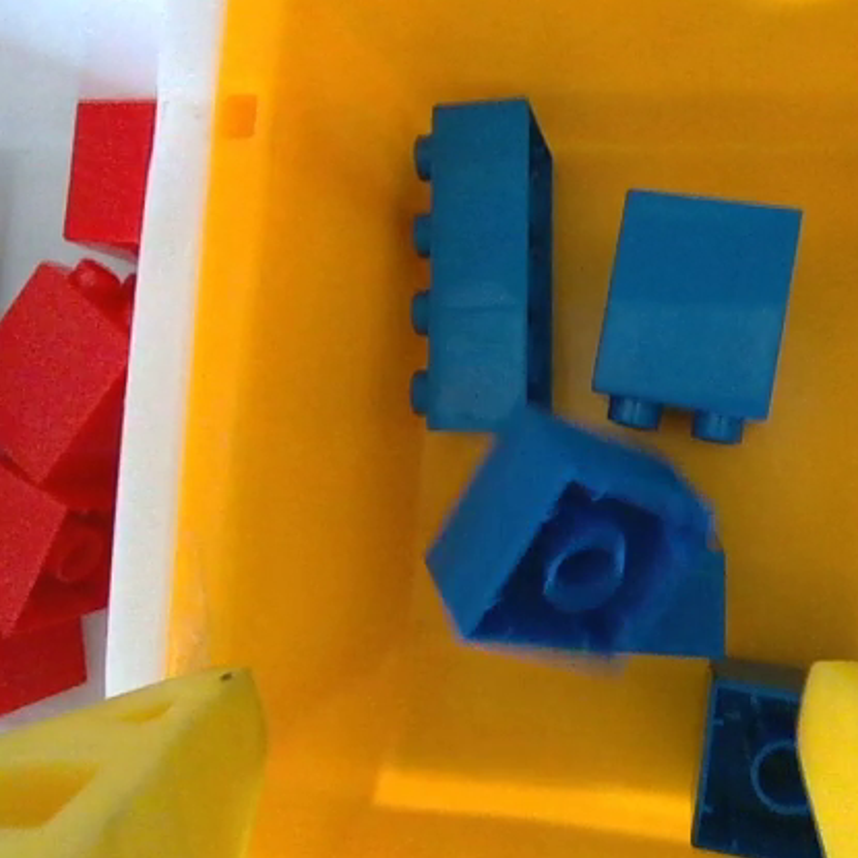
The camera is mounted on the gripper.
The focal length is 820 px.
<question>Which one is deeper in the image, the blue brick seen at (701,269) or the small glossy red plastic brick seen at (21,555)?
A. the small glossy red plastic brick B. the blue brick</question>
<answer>A</answer>
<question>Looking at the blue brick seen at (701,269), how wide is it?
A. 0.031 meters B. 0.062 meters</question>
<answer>A</answer>
